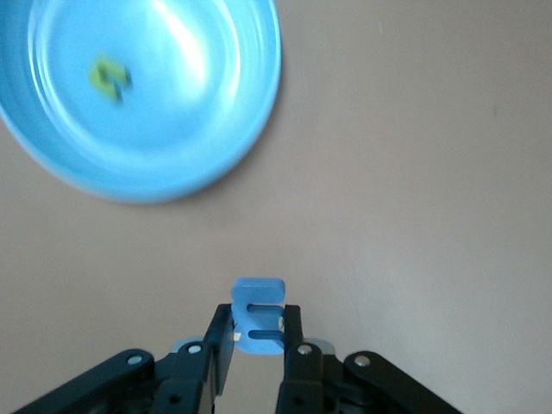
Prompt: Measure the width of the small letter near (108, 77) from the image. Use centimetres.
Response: 2.6cm

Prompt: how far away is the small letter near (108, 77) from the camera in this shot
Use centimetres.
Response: 23.9cm

